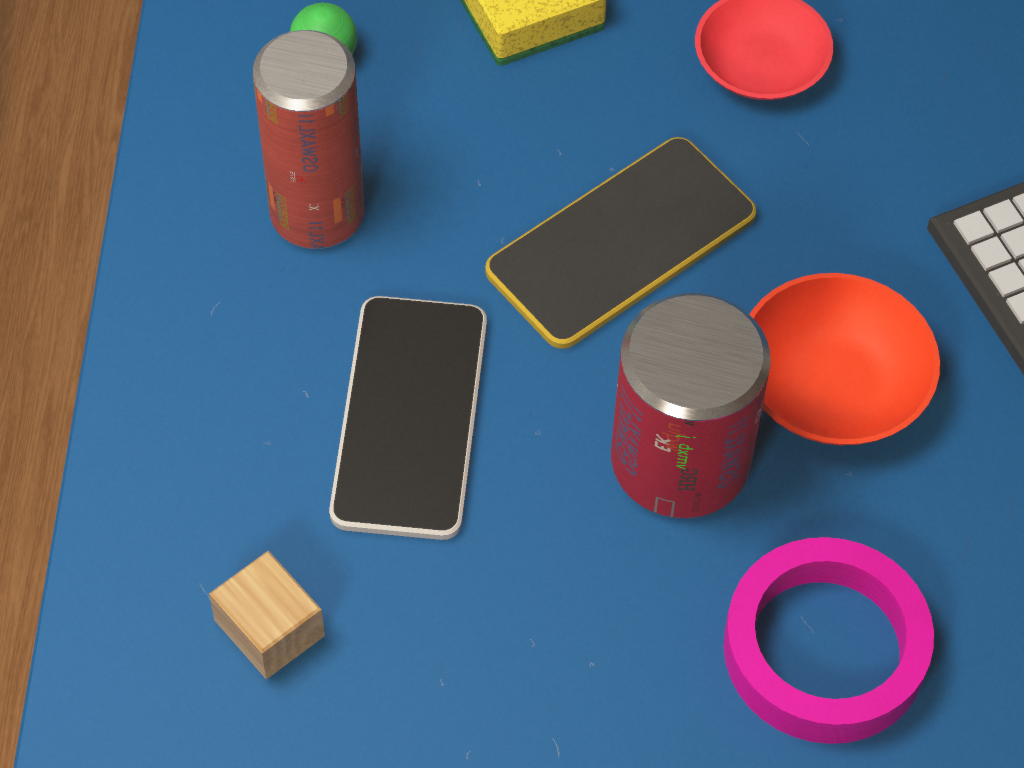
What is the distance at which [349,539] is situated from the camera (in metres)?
1.286

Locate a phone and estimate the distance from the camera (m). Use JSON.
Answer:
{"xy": [409, 418], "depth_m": 1.315}

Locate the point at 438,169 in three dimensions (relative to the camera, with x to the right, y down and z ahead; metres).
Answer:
(-0.042, -0.122, 1.409)

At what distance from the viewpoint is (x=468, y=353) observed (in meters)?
1.336

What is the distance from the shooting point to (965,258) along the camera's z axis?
4.480 feet

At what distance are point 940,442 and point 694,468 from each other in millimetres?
157

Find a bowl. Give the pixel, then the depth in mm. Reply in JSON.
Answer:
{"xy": [764, 47], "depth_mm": 1453}

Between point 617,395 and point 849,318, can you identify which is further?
point 849,318

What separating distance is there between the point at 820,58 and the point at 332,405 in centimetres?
35.8

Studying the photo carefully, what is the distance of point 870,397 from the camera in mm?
1330

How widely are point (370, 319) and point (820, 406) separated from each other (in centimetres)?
24.8

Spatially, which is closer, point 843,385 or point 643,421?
point 643,421

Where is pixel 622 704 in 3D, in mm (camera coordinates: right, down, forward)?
(55, 161, 1240)

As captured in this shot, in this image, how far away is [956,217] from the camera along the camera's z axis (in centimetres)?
138.0

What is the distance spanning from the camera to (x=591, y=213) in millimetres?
1385

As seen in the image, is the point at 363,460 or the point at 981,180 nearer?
the point at 363,460

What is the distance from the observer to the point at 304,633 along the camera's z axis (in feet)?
4.054

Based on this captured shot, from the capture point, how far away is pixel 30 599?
2182 millimetres

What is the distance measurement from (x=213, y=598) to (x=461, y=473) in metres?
0.151
